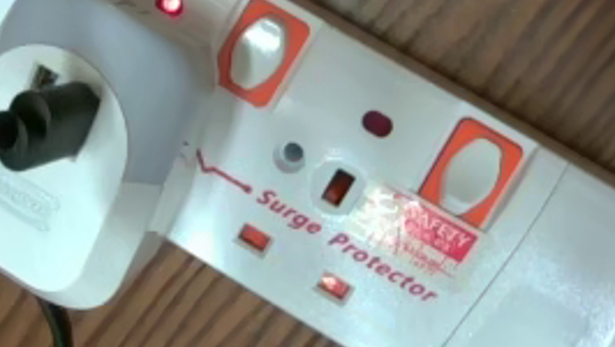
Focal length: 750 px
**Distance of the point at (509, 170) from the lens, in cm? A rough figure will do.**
Approximately 17 cm.

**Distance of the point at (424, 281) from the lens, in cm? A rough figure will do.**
Approximately 17 cm.

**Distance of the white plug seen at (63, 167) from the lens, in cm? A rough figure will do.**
Approximately 15 cm.

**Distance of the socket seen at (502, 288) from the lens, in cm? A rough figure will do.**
Approximately 17 cm.

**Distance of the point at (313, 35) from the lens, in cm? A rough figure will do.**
Approximately 17 cm.

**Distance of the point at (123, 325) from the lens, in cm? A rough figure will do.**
Approximately 22 cm.

